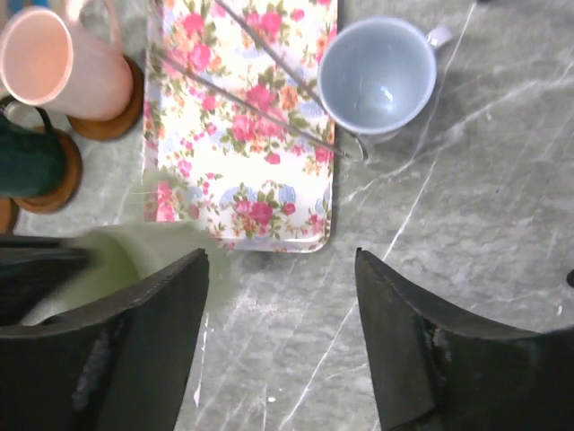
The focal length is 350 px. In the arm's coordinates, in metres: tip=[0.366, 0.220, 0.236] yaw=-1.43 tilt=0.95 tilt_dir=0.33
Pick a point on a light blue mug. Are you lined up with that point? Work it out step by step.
Light blue mug: at (378, 67)
Going straight down, the gripper lands at: (345, 241)
Gap right in the picture ≈ 0.036 m
Gap up in the picture ≈ 0.152 m
Picture right, in the arm's axes = (cos(yaw), sin(yaw)) = (cos(-1.43), sin(-1.43)) = (0.140, -0.990)
Picture up, in the arm's axes = (-sin(yaw), cos(yaw)) = (0.990, 0.140)
Move = gap right × picture right + gap up × picture up = 0.036 × (0.140, -0.990) + 0.152 × (0.990, 0.140) = (0.156, -0.014) m
New position = tip + move = (0.366, 0.220) + (0.156, -0.014) = (0.522, 0.206) m
Length of the move = √(0.156² + (-0.014)²) = 0.157 m
Lined up (within 0.02 m)? 0.157 ≥ 0.02, so no
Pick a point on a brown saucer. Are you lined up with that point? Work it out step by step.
Brown saucer: at (110, 129)
Going straight down, the gripper lands at: (345, 241)
Gap right in the picture ≈ -0.270 m
Gap up in the picture ≈ 0.130 m
Picture right, in the arm's axes = (cos(yaw), sin(yaw)) = (cos(-1.43), sin(-1.43)) = (0.140, -0.990)
Picture up, in the arm's axes = (-sin(yaw), cos(yaw)) = (0.990, 0.140)
Move = gap right × picture right + gap up × picture up = -0.270 × (0.140, -0.990) + 0.130 × (0.990, 0.140) = (0.091, 0.286) m
New position = tip + move = (0.366, 0.220) + (0.091, 0.286) = (0.457, 0.506) m
Length of the move = √(0.091² + 0.286²) = 0.300 m
Lined up (within 0.02 m)? 0.300 ≥ 0.02, so no
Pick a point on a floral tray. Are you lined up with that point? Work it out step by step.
Floral tray: at (252, 181)
Going straight down, the gripper lands at: (345, 241)
Gap right in the picture ≈ -0.098 m
Gap up in the picture ≈ 0.063 m
Picture right, in the arm's axes = (cos(yaw), sin(yaw)) = (cos(-1.43), sin(-1.43)) = (0.140, -0.990)
Picture up, in the arm's axes = (-sin(yaw), cos(yaw)) = (0.990, 0.140)
Move = gap right × picture right + gap up × picture up = -0.098 × (0.140, -0.990) + 0.063 × (0.990, 0.140) = (0.049, 0.106) m
New position = tip + move = (0.366, 0.220) + (0.049, 0.106) = (0.415, 0.326) m
Length of the move = √(0.049² + 0.106²) = 0.117 m
Lined up (within 0.02 m)? 0.117 ≥ 0.02, so no
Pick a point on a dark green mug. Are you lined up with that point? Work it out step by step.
Dark green mug: at (32, 156)
Going straight down, the gripper lands at: (345, 241)
Gap right in the picture ≈ -0.333 m
Gap up in the picture ≈ 0.093 m
Picture right, in the arm's axes = (cos(yaw), sin(yaw)) = (cos(-1.43), sin(-1.43)) = (0.140, -0.990)
Picture up, in the arm's axes = (-sin(yaw), cos(yaw)) = (0.990, 0.140)
Move = gap right × picture right + gap up × picture up = -0.333 × (0.140, -0.990) + 0.093 × (0.990, 0.140) = (0.045, 0.343) m
New position = tip + move = (0.366, 0.220) + (0.045, 0.343) = (0.411, 0.563) m
Length of the move = √(0.045² + 0.343²) = 0.346 m
Lined up (within 0.02 m)? 0.346 ≥ 0.02, so no
